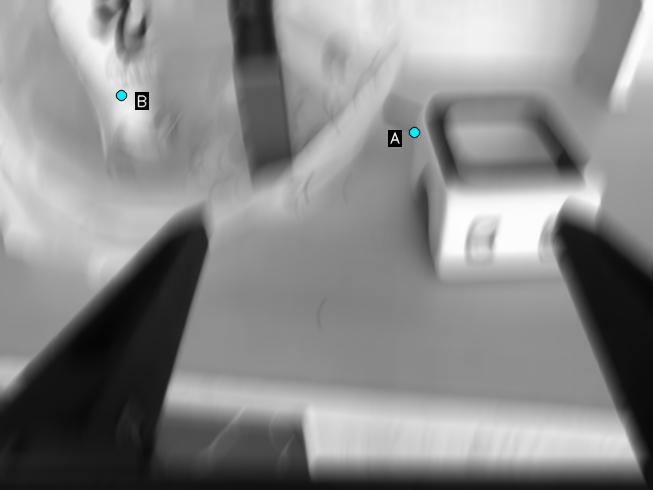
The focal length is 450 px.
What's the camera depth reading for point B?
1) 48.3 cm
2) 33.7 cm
2)

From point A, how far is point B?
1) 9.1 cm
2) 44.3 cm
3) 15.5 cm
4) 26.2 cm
4)

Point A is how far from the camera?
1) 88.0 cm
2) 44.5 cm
2)

